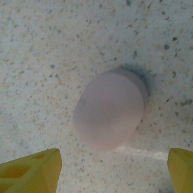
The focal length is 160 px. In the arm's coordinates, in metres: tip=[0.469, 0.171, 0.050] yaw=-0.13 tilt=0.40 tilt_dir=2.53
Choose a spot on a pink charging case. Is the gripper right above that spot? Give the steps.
Pink charging case: at (110, 110)
Spot straight below the gripper: (120, 145)
Error right in the picture ~ -0.005 m
Error up in the picture ~ 0.025 m
Picture right, in the arm's axes = (cos(yaw), sin(yaw)) = (cos(-0.13), sin(-0.13)) = (0.992, -0.130)
Picture up, in the arm's axes = (-sin(yaw), cos(yaw)) = (0.130, 0.992)
Move = error right * picture right + error up * picture up = -0.005 * (0.992, -0.130) + 0.025 * (0.130, 0.992) = (-0.002, 0.025) m
New position = tip + move = (0.469, 0.171) + (-0.002, 0.025) = (0.467, 0.196) m
Length of the move = sqrt((-0.002)**2 + 0.025**2) = 0.025 m
Lined up (within 0.02 m)? 0.025 >= 0.02, so no
